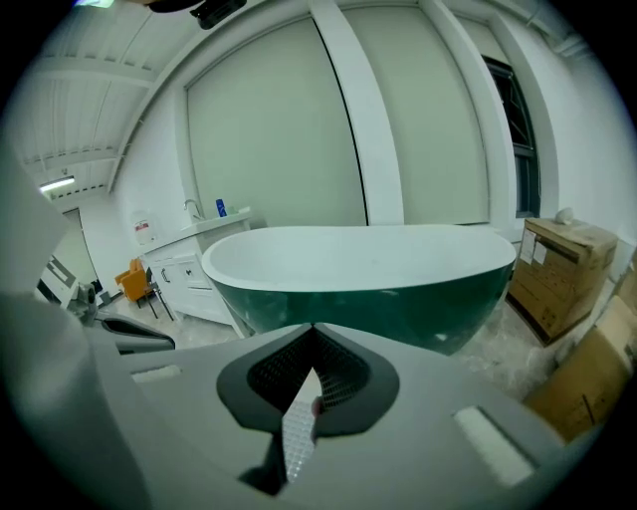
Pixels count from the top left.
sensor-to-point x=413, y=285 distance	27 centimetres
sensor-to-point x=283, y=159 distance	97 centimetres
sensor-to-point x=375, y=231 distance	81 centimetres
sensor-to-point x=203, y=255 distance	45 centimetres
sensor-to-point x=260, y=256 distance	77 centimetres
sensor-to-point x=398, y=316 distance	30 centimetres
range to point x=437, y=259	69 centimetres
